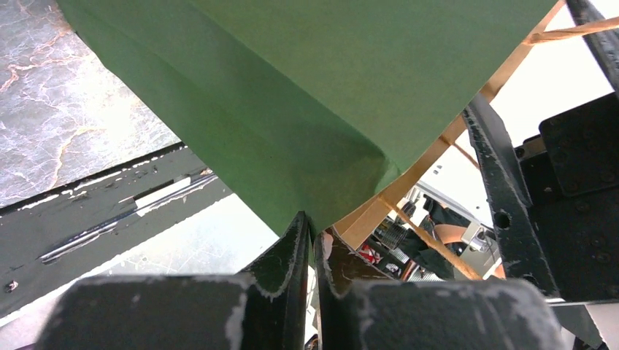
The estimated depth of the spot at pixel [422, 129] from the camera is 0.09 m.
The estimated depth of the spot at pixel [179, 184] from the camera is 0.40 m.
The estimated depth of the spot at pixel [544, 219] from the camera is 0.17 m.
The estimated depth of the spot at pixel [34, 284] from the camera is 0.32 m.
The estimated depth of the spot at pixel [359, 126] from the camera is 0.09 m.
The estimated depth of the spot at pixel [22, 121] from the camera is 0.25 m.
